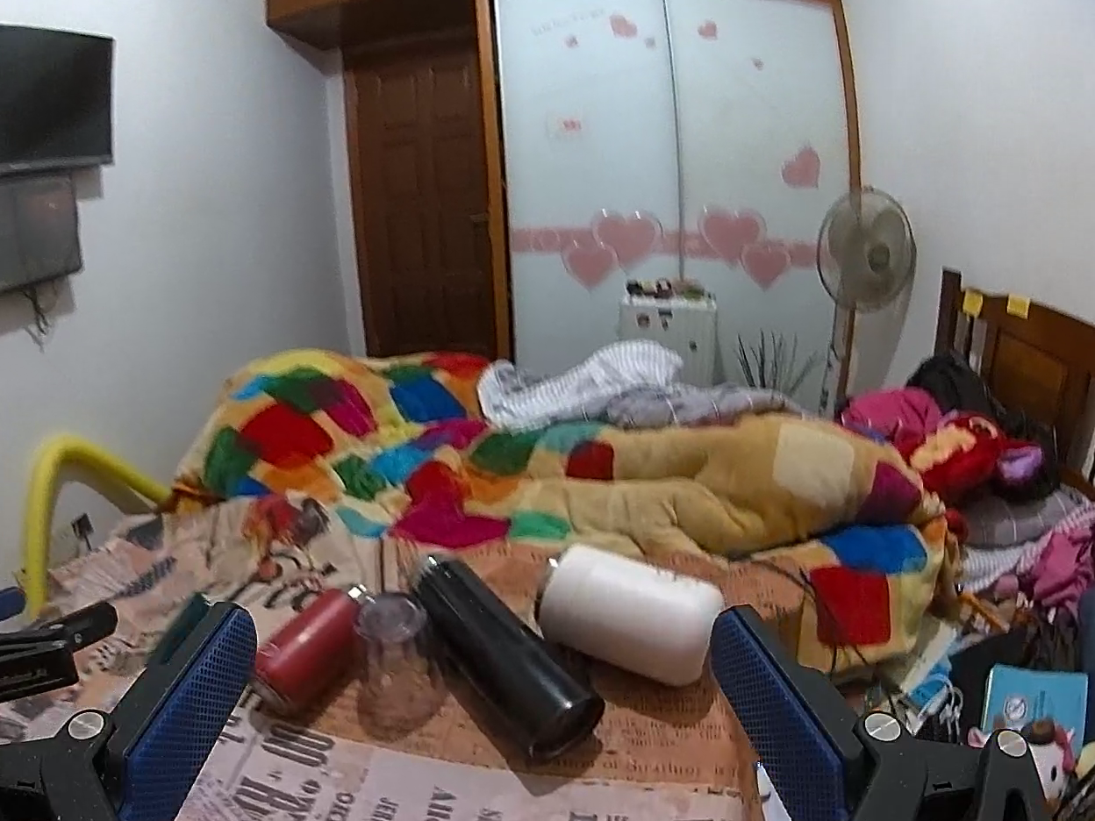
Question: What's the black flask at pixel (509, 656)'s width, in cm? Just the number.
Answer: 6.0

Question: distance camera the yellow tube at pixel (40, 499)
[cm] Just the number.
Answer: 106.8

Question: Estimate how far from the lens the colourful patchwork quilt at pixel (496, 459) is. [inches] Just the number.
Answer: 36.6

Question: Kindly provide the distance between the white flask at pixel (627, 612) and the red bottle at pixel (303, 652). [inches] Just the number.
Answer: 9.6

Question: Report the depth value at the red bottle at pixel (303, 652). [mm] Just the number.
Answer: 383

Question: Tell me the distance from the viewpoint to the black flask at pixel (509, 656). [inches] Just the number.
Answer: 14.1

